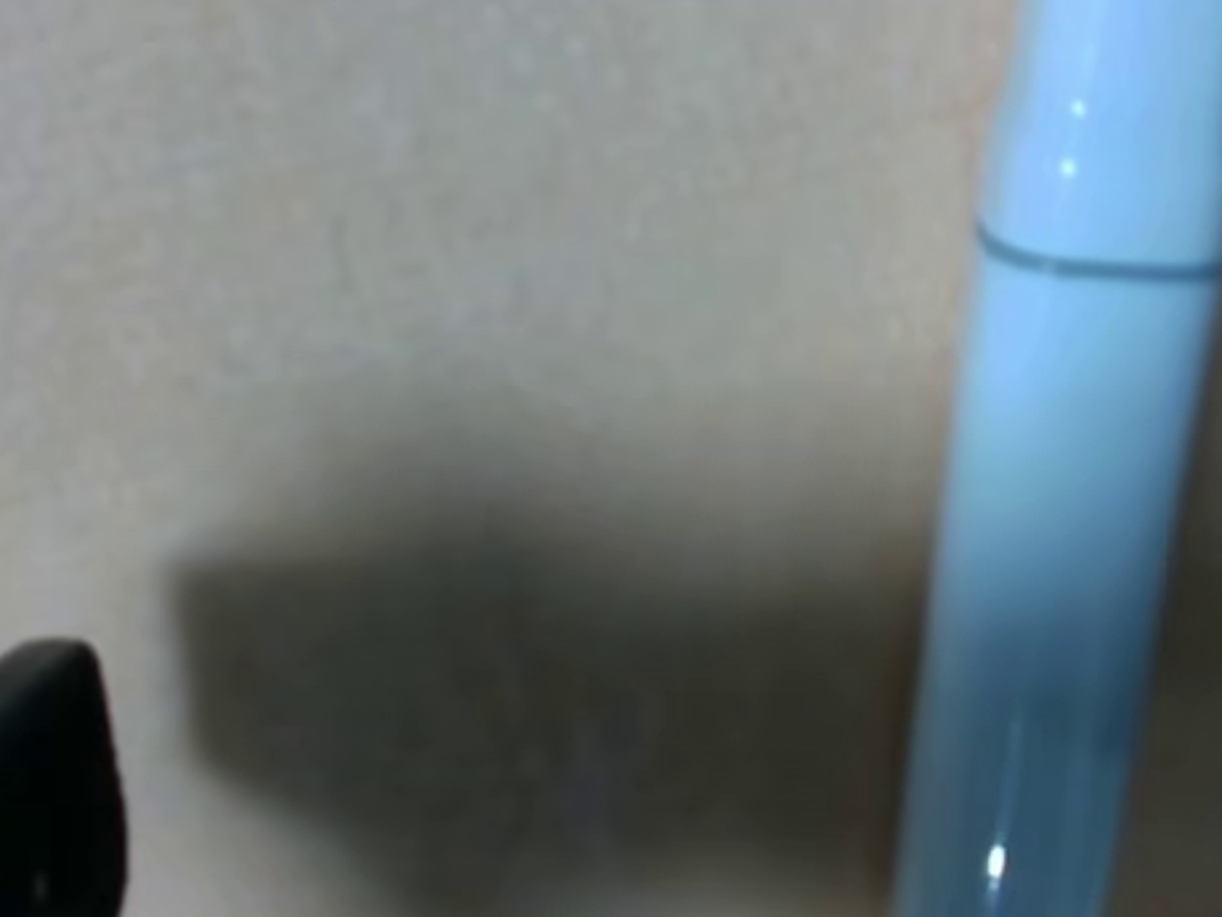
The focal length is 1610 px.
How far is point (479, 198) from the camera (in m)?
0.122
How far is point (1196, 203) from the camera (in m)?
0.109
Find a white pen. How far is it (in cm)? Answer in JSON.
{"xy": [1114, 163], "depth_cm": 10.7}
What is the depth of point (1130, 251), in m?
0.109
